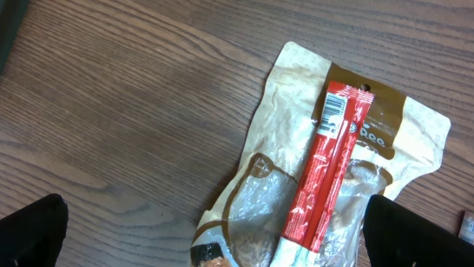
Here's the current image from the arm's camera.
How far should you strafe to line up with the brown snack bag at (397, 154)? 15 cm right
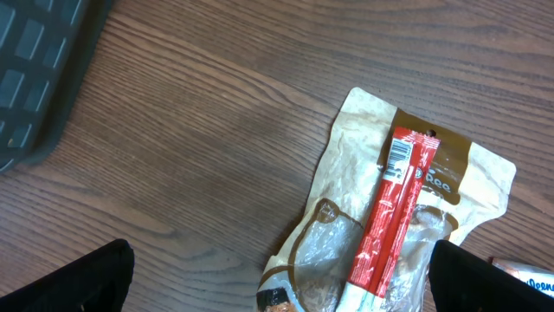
How far should you strafe to line up with the red stick packet at (414, 146)? 10 cm right
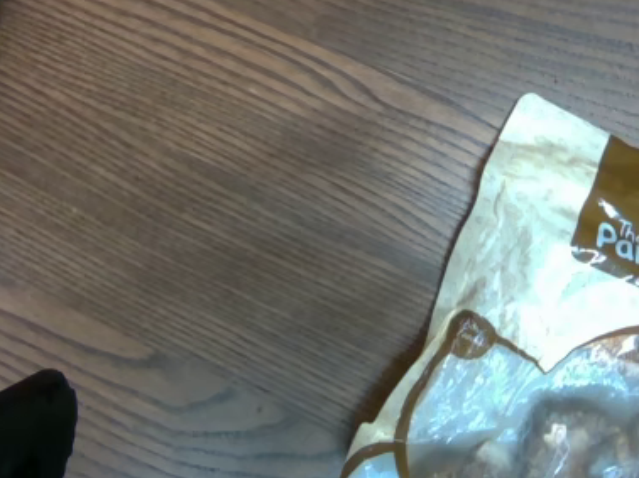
How far should you strafe to line up with the packet at (631, 276)? 11 cm right
